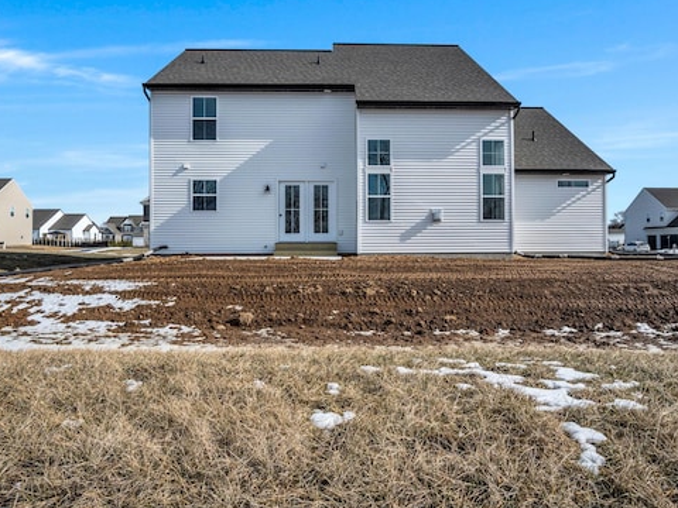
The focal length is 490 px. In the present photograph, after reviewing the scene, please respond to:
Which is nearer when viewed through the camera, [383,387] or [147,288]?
[383,387]

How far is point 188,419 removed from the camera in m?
3.42

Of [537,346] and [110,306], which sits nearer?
[537,346]

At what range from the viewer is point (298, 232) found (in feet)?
53.2

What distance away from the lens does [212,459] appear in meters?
2.98

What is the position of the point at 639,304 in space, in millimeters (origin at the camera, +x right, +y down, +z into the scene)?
(4759, 792, 7583)

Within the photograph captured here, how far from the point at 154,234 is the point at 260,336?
10693 millimetres

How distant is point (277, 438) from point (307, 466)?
332 millimetres

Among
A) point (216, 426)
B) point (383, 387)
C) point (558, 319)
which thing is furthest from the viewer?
point (558, 319)

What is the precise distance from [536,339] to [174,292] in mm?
5809

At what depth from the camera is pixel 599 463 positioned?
285cm

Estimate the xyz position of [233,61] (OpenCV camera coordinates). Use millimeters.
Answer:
(-3673, -6778, 17293)

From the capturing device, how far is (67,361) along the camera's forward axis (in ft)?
16.2

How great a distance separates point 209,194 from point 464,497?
14.6 meters

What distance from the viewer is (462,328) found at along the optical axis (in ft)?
22.5

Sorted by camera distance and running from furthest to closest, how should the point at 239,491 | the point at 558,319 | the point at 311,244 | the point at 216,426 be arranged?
the point at 311,244 → the point at 558,319 → the point at 216,426 → the point at 239,491

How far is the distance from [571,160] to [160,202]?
1434cm

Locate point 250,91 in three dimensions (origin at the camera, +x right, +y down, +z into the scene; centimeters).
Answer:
(-284, -529, 1595)

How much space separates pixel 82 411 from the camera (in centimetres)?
367

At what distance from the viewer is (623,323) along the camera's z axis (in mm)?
6834

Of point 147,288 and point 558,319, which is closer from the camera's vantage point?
point 558,319

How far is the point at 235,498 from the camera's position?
268cm

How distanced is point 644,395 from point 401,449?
212 centimetres
